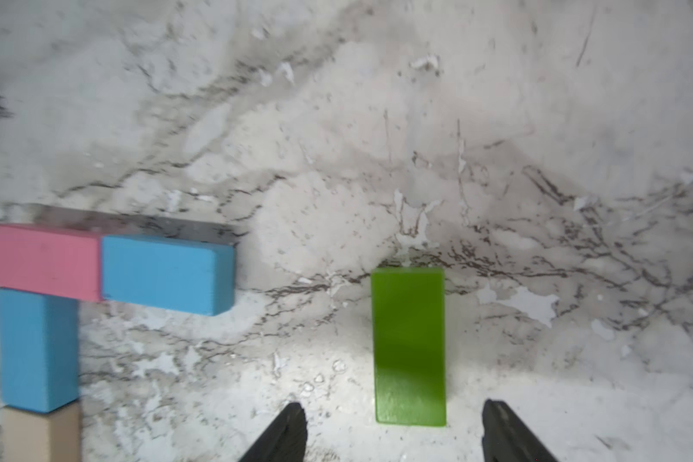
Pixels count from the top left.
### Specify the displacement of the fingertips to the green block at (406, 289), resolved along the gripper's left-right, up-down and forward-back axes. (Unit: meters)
The fingertips will meet the green block at (406, 289) after a gripper-frame move of 0.007 m right, 0.026 m up and 0.035 m forward.

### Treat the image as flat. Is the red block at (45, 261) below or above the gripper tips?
The red block at (45, 261) appears above the gripper tips in the image.

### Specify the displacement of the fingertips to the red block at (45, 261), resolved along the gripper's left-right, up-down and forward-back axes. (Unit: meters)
The fingertips will meet the red block at (45, 261) after a gripper-frame move of 0.161 m left, 0.026 m up and 0.056 m forward.

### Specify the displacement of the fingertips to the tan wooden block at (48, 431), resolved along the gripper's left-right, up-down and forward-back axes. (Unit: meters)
The fingertips will meet the tan wooden block at (48, 431) after a gripper-frame move of 0.171 m left, 0.050 m down and 0.029 m forward.

